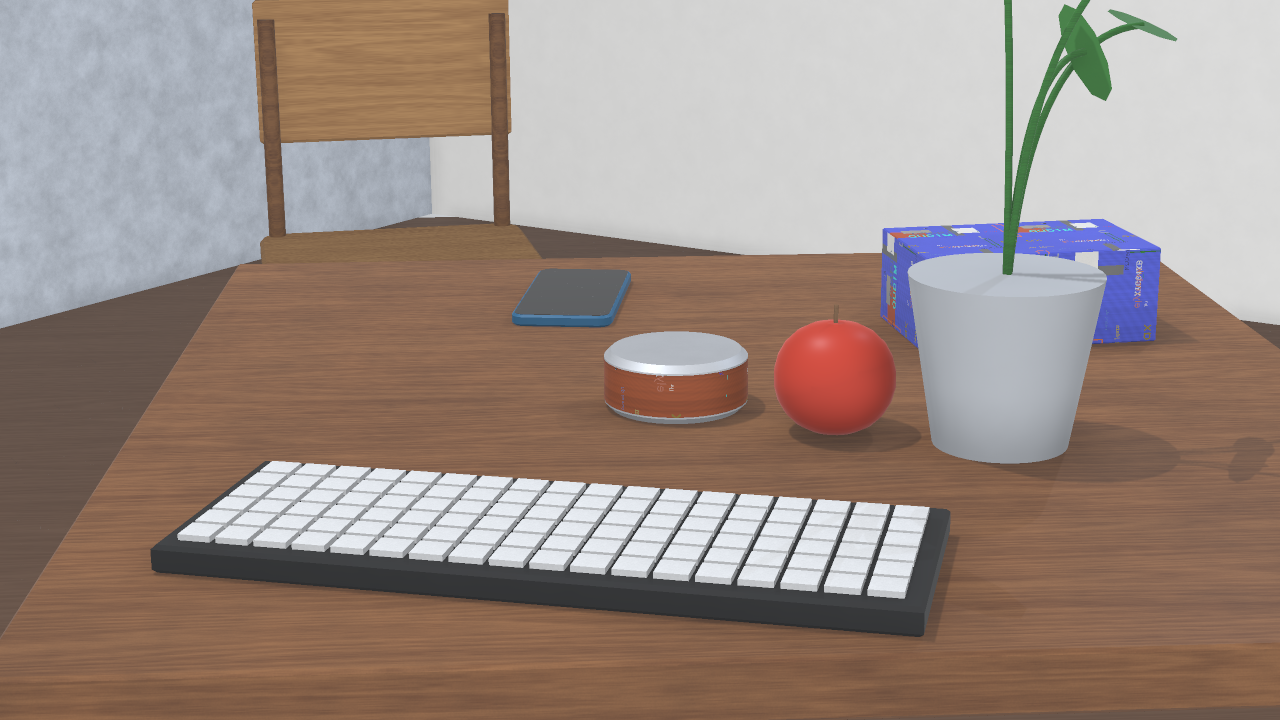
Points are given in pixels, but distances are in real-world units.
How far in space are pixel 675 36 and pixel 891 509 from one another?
4.427 m

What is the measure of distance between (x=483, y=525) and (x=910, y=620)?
21.2 cm

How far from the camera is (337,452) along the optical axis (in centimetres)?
111.5

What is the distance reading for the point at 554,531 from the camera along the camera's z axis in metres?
0.943

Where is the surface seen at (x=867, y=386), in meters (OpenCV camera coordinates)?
(0.125, 0.015, 1.107)

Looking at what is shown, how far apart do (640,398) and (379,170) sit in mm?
4617

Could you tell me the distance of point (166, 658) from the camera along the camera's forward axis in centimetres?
84.7

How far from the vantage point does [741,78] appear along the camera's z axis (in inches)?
205.73

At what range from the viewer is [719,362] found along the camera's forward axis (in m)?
1.159

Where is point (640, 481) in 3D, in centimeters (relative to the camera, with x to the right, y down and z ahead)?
(0.0, 6.4, 106.3)

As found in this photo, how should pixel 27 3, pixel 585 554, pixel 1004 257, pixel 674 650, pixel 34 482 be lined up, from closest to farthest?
pixel 674 650, pixel 585 554, pixel 1004 257, pixel 34 482, pixel 27 3

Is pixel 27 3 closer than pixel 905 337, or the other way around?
pixel 905 337

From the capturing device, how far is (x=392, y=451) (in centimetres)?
111.6

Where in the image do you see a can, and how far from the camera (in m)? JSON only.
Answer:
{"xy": [676, 377], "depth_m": 1.149}

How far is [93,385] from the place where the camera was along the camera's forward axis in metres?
4.183

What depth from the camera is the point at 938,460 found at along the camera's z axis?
3.588ft

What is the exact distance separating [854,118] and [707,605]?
14.047 feet

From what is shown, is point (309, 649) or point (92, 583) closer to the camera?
point (309, 649)
